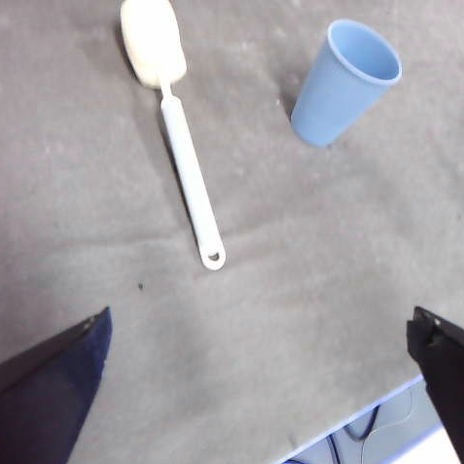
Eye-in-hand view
**In the picture from the camera on the wrist, what's the up/down difference between the cup and the gripper's direction line?**
0.073 metres up

**Estimate the left/right move needed to align the gripper with the cup.**
0.069 metres to the right

**What advance is still needed to bring the fingertips level with the brush handle?**
roughly 0.262 metres

**Which direction, left or right, aligns the end effector with the brush handle?**
left

**Given the gripper's current pointing direction, how far ahead of the fingertips is the cup?**
roughly 0.309 metres

